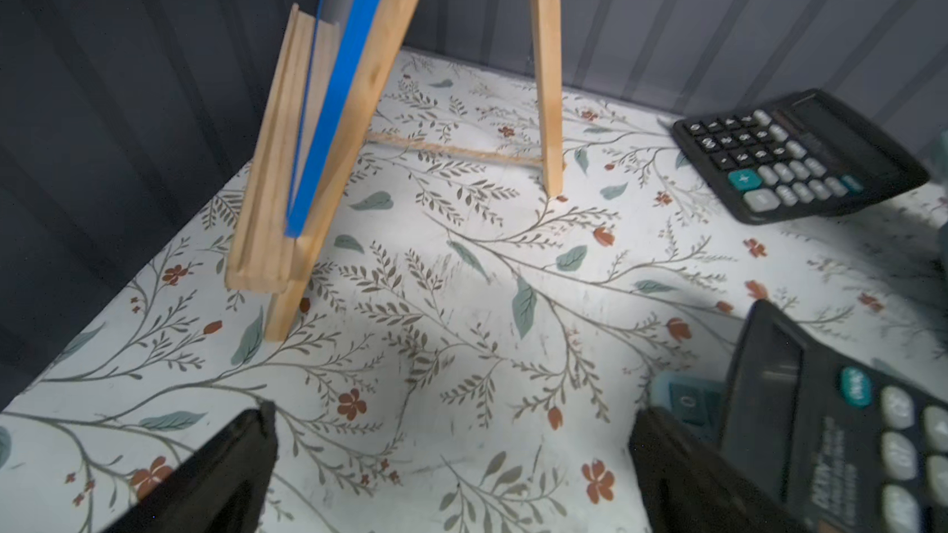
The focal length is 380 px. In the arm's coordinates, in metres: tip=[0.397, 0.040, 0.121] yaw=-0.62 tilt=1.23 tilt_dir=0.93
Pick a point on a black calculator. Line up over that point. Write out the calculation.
Black calculator: pixel (795, 159)
Where the gripper would land: (433, 505)
Error right in the image: about 0.301 m
Error up in the image: about 0.221 m
Image right, in the arm's axes = (cos(yaw), sin(yaw)) = (cos(-0.62), sin(-0.62)) = (0.814, -0.581)
Image up, in the arm's axes = (-sin(yaw), cos(yaw)) = (0.581, 0.814)
Move = error right * image right + error up * image up = 0.301 * (0.814, -0.581) + 0.221 * (0.581, 0.814) = (0.373, 0.005) m
Goal = tip + move = (0.397, 0.040) + (0.373, 0.005) = (0.770, 0.045) m
Distance to move = sqrt(0.373^2 + 0.005^2) = 0.373 m
Lined up to begin with (within 0.02 m)? 0.373 >= 0.02, so no
